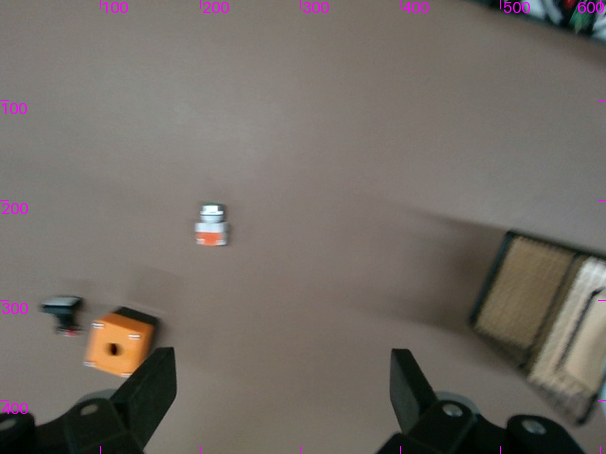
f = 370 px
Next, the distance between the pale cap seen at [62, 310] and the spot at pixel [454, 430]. 65.1 centimeters
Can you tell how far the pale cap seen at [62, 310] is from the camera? 58.1 centimeters
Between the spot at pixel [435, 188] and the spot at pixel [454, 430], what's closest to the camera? The spot at pixel [454, 430]
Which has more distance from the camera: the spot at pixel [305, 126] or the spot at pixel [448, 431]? The spot at pixel [305, 126]
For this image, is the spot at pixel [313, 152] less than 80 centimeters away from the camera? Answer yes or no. Yes
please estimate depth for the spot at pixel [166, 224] 58.2 centimeters
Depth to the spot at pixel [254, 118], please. 55.2 centimeters
